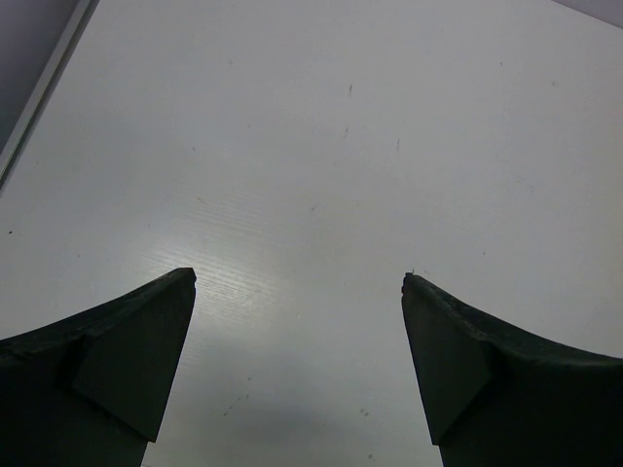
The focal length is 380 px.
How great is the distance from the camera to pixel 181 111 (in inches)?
15.92

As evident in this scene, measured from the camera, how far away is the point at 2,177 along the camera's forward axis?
361 millimetres

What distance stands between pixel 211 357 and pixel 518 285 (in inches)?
13.64

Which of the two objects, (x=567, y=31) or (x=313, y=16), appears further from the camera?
(x=567, y=31)

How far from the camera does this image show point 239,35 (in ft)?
1.438

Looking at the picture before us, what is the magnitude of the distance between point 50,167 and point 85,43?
14.3 centimetres

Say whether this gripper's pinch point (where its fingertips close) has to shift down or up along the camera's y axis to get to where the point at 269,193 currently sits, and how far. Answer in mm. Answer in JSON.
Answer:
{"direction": "up", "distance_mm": 63}

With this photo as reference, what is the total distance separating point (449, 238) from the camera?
433 mm

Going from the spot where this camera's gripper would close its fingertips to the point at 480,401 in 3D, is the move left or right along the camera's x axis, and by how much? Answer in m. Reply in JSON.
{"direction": "right", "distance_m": 0.042}

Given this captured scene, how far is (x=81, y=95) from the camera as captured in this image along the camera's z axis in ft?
1.270

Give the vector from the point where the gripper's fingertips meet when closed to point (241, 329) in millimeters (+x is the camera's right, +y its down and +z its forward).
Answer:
(-61, 72, 218)

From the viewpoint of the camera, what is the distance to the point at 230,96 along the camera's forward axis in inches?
16.50

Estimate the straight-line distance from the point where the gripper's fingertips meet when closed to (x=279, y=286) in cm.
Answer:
23.8

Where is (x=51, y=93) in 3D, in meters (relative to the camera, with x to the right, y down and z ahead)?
(-0.264, -0.145, 0.383)

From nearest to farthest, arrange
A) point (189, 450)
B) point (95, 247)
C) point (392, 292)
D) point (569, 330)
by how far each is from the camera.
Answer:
1. point (189, 450)
2. point (95, 247)
3. point (392, 292)
4. point (569, 330)

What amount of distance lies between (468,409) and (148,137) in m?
0.393

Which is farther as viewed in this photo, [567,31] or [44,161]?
[567,31]

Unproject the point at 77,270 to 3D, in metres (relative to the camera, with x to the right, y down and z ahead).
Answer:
(-0.217, 0.031, 0.351)

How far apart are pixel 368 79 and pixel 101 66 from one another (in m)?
0.296

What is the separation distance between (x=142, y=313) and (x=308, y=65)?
1.347 feet

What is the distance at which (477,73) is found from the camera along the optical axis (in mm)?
495

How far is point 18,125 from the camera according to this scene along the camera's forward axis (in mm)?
376

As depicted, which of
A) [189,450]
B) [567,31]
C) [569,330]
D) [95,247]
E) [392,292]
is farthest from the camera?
[567,31]

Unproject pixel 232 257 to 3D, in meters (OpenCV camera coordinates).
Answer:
(-0.079, 0.020, 0.381)

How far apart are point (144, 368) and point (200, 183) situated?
30.6 cm

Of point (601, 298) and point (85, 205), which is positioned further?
point (601, 298)

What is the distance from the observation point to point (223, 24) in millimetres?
437
